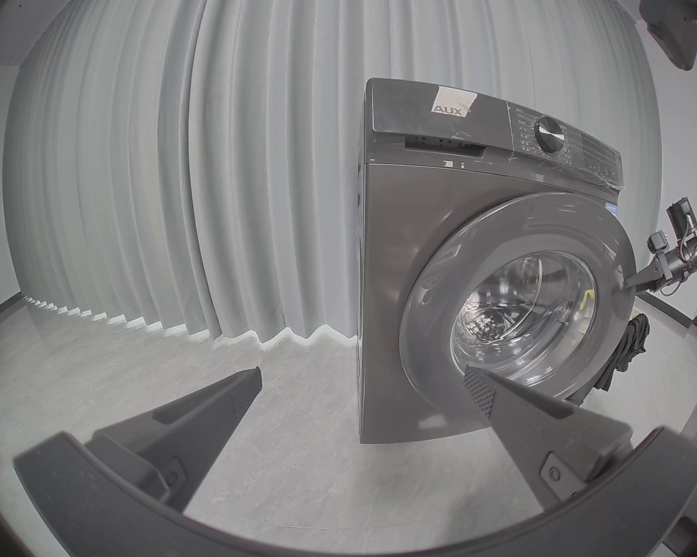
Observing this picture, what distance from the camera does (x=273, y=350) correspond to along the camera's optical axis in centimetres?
94.4

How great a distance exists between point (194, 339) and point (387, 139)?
121.5 centimetres

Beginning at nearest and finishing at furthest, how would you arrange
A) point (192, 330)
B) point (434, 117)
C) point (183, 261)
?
point (434, 117) → point (183, 261) → point (192, 330)

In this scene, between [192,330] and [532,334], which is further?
[192,330]

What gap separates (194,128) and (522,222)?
103.2cm

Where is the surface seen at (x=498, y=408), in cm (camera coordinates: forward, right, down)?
(6.9, 5.9, 5.3)

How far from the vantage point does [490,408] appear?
0.242ft

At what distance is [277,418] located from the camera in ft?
2.12

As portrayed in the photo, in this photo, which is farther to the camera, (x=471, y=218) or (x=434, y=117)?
(x=471, y=218)

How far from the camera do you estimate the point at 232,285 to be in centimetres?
92.0

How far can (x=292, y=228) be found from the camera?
0.81 m

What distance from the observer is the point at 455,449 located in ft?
1.69

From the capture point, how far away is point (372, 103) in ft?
0.75

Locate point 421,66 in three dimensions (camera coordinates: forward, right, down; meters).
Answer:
(0.585, 0.276, -0.814)

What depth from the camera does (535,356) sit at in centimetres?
39.6

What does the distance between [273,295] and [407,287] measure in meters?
0.76

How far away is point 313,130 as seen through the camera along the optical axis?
2.245 feet

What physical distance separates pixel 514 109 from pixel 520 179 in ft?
0.37

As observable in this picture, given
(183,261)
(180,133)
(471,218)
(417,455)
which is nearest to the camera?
(471,218)

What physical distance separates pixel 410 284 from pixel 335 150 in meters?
0.61

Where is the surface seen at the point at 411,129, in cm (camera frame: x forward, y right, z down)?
(23.5, 8.0, -19.1)

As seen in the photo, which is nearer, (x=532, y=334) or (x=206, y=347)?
(x=532, y=334)

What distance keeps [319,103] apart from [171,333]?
131.9cm
